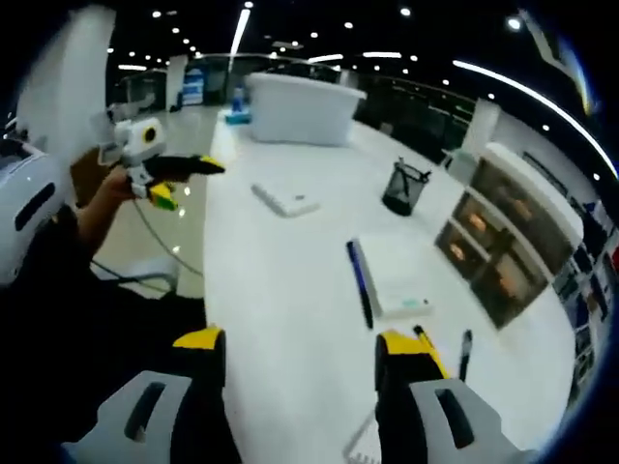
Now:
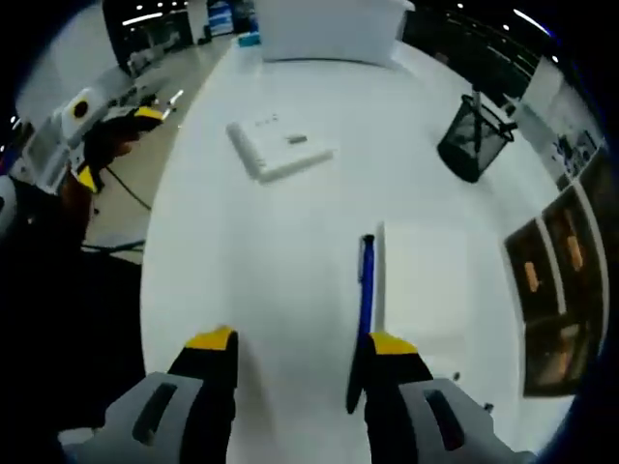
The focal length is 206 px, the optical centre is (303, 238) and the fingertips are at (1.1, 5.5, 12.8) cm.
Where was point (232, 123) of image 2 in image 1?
[255, 182]
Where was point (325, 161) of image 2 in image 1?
[316, 210]
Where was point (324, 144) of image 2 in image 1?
[315, 200]
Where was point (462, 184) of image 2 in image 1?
[401, 218]
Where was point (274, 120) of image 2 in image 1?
[282, 184]
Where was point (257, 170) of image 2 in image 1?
[282, 210]
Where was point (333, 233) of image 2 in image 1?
[329, 244]
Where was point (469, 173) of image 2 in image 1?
[404, 211]
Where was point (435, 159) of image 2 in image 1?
[381, 206]
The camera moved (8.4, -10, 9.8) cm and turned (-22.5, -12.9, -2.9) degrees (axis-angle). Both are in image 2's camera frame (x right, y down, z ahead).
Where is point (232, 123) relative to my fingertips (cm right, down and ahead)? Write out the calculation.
Match in image 1: (255, 182)
Lens distortion: too large to triangulate
Depth ≈ 22.1 cm
Right of the camera ≈ -9.1 cm
Down from the camera ≈ -14.8 cm
From the fingertips = (right, down, depth) - fingertips = (-9.1, -14.8, 22.1) - (1.1, 5.5, 12.8) = (-10.2, -20.3, 9.3) cm
Would the fingertips close on that exact spot? no
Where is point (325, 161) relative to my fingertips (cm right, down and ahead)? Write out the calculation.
Match in image 1: (316, 210)
Lens distortion: small
Corrected for the turn = (316, 210) rotated by (22.5, 12.9, 2.9) degrees = (374, 116)
Disparity in x = 374 - 325 = 49 px
Pixels from centre = 374 - 303 = 71 px
Depth = (focal length × move right - pixels from centre × move ahead) / disparity = (206 × 8.4 - 71 × 9.8) / 49 = (1730.4 - 695.8) / 49 = 1034.6 / 49 = 21.1 cm
Right of the camera ≈ 2.3 cm
Down from the camera ≈ -8.3 cm
From the fingertips = (right, down, depth) - fingertips = (2.3, -8.3, 21.1) - (1.1, 5.5, 12.8) = (1.2, -13.8, 8.3) cm
Would the fingertips close on that exact spot? no
